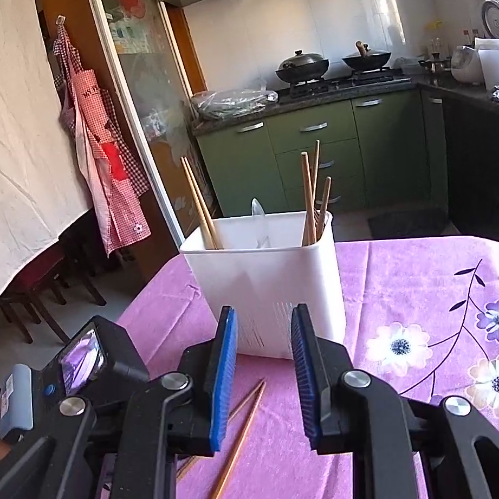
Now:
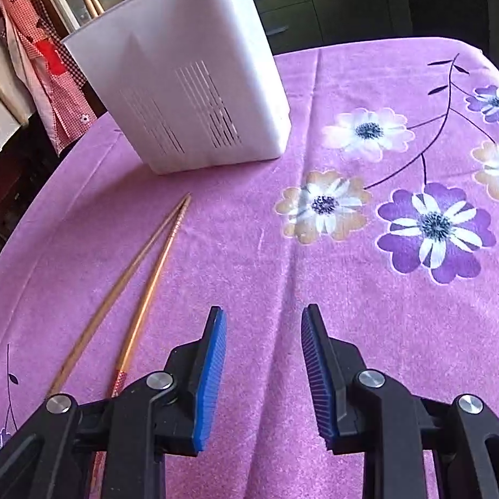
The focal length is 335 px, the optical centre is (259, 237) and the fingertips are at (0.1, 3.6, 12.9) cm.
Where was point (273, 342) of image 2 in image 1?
[322, 493]
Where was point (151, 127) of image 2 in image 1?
[242, 325]
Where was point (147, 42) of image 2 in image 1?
[256, 281]
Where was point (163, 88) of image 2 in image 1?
[260, 309]
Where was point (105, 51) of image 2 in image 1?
[220, 273]
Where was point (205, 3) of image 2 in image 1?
[306, 273]
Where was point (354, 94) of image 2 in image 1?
[394, 307]
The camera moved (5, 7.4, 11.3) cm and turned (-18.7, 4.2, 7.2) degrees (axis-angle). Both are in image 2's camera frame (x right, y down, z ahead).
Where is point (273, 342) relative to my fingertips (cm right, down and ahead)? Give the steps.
In image 1: (322, 493)
Lens distortion: too large to triangulate
Depth ≈ 16.7 cm
Right of the camera ≈ 0.7 cm
Down from the camera ≈ 5.5 cm
Offset = (right, down, depth) − fingertips = (0.7, 5.5, 16.7) − (0.1, 3.6, 12.9) = (0.6, 1.9, 3.8) cm
Is that point where the fingertips would close? no
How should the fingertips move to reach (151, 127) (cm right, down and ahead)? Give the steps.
In image 1: (242, 325)
Lens distortion: too large to triangulate
Depth ≈ 25.6 cm
Right of the camera ≈ -8.9 cm
Down from the camera ≈ -9.1 cm
Offset = (right, down, depth) − fingertips = (-8.9, -9.1, 25.6) − (0.1, 3.6, 12.9) = (-9.0, -12.7, 12.7) cm
Is that point where the fingertips would close? no
